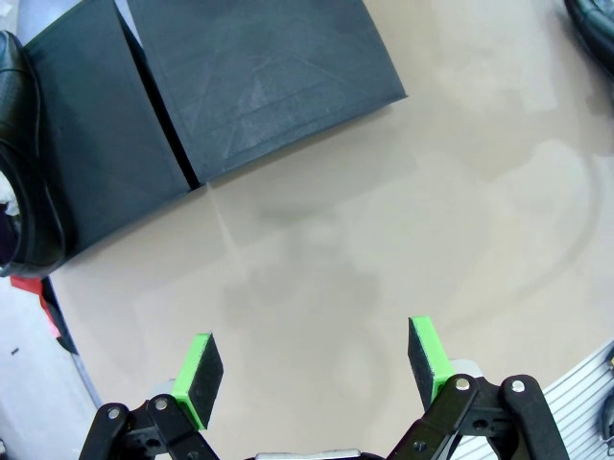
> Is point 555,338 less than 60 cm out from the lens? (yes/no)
yes
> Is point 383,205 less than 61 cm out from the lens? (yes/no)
yes
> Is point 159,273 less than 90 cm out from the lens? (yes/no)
yes
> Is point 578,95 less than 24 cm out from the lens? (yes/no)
no
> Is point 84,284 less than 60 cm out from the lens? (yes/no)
yes
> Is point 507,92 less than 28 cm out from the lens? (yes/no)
no
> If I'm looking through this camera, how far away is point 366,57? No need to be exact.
Approximately 30 cm.
